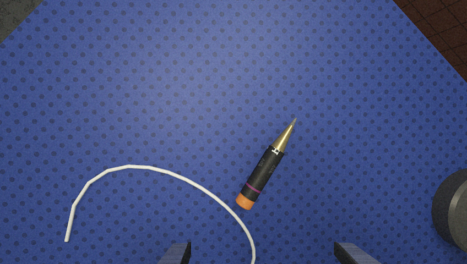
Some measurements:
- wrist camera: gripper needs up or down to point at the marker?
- up
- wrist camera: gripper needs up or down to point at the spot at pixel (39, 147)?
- up
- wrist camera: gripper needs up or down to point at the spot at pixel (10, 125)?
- up
